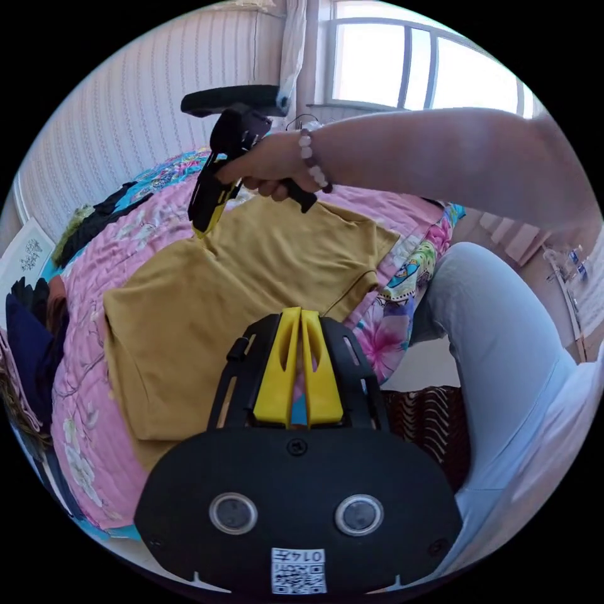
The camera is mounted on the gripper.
Could you check if the spot at 178,343 is closer to the camera than 39 centimeters? Yes or no?
Yes.
How long would a straight line from the spot at 154,393 to the spot at 270,396 be?
Around 21.2 centimeters.
How distant is the spot at 244,233 from the spot at 167,264?
Around 16.0 centimeters.
How long would a straight line from the spot at 178,343 to the spot at 267,333 be?
Around 17.8 centimeters.
Depth ordering question: the spot at 167,264 in front of the spot at 267,333 relative to the camera? Yes or no?
No.
Say the depth of the spot at 270,396.
Around 6.7 centimeters.
